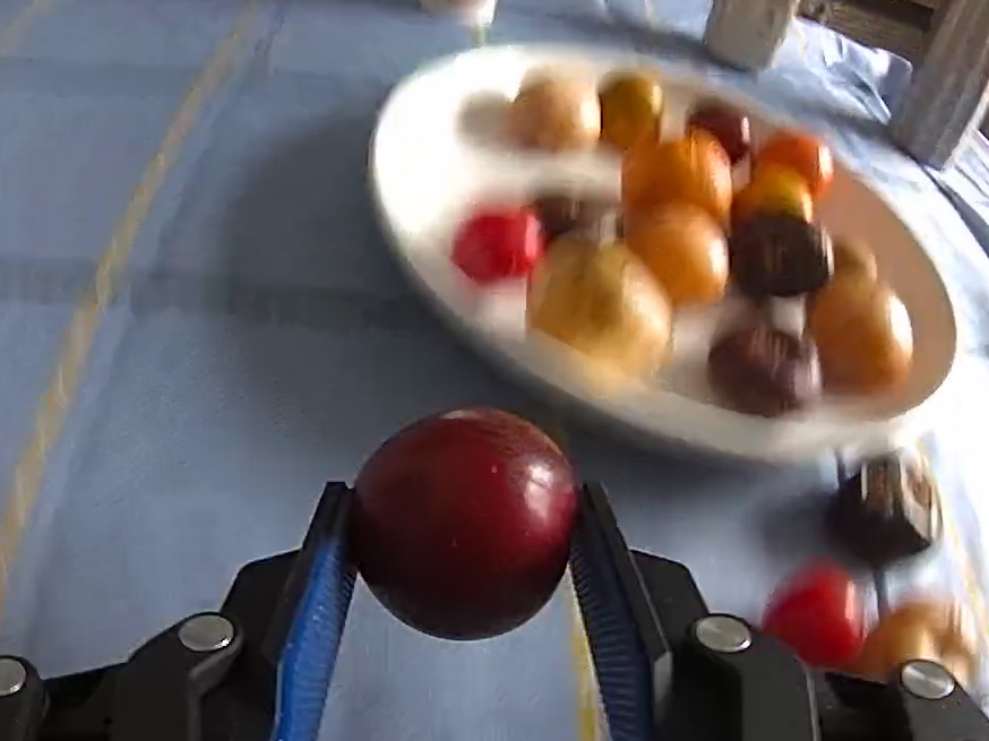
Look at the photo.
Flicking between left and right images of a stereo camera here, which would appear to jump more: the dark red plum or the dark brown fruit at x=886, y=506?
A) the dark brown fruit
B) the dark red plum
B

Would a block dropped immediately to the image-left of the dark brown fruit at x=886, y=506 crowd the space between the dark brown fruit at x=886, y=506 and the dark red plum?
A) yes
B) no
A

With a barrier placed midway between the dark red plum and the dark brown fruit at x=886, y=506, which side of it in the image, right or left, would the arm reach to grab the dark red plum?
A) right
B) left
B

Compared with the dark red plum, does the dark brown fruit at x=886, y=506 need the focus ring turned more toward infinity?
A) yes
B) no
A

